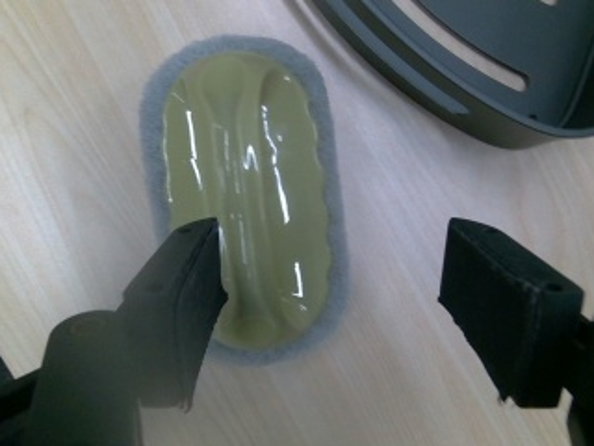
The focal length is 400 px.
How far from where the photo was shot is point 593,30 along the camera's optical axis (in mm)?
183

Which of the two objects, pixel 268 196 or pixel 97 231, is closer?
pixel 268 196

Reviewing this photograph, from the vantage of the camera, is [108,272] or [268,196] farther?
[108,272]

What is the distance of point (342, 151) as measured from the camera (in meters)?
0.187

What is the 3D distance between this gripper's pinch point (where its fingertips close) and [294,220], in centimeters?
4.3

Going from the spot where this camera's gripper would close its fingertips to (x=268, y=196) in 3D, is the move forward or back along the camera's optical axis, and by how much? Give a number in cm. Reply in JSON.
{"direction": "forward", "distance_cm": 3.5}

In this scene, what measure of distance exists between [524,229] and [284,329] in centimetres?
12.6

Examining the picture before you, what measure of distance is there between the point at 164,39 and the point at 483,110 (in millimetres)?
140

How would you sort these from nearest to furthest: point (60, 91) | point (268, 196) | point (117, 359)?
1. point (117, 359)
2. point (268, 196)
3. point (60, 91)

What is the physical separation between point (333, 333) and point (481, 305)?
11.6cm

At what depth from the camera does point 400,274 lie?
0.630 ft

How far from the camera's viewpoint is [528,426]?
0.200m

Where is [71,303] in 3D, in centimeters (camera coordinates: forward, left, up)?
(19.0, 10.6, -3.8)

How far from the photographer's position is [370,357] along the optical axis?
0.195 metres

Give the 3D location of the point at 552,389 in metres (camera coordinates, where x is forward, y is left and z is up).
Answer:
(0.072, -0.046, -0.030)

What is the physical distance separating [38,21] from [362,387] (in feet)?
0.744

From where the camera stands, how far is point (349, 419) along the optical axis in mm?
197

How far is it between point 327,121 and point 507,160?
87 millimetres

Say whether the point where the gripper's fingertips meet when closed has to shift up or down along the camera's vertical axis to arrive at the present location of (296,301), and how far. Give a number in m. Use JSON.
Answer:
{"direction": "down", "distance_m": 0.024}

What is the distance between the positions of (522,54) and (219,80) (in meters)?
0.139

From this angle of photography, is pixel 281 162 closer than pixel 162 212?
Yes

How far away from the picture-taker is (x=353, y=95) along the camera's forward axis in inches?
7.27

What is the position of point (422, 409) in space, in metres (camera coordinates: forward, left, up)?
(0.198, -0.062, -0.092)

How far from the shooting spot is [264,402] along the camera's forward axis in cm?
19.5

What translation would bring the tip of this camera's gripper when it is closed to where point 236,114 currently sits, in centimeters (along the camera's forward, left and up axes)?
(2.8, 3.0, 4.4)

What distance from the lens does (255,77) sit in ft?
0.467

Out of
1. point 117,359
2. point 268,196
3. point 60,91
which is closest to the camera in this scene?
point 117,359
